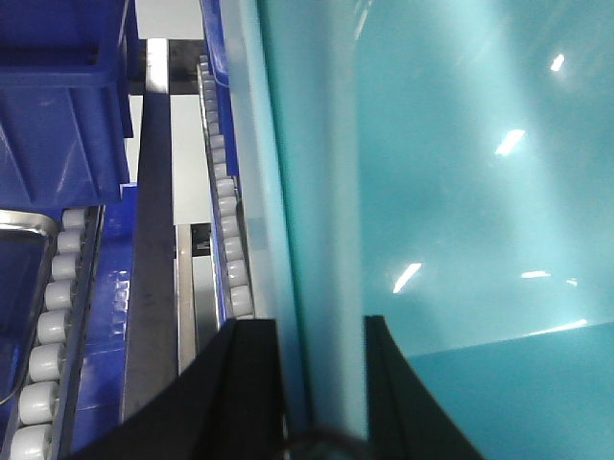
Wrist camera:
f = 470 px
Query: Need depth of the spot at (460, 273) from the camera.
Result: 22.4 centimeters
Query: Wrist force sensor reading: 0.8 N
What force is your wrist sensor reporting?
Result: My wrist force sensor reads 0.8 N.
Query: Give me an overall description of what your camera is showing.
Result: A large, smooth teal container fills the right side of the view, with its rim running down the middle and bright reflections on its inner wall. To the left are dark blue box-like shapes and rows of small whitish rollers beside metal rails. Dark, blurry shapes that look like the gripper's fingers are at the bottom.
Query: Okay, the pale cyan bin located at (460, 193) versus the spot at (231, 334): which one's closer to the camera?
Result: The spot at (231, 334)
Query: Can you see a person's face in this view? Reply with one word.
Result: No
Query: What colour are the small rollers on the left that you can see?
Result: The rollers are whitish grey.
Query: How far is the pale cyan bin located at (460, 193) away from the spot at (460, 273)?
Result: 3.8 centimeters
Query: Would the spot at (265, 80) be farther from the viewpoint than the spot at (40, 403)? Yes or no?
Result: No
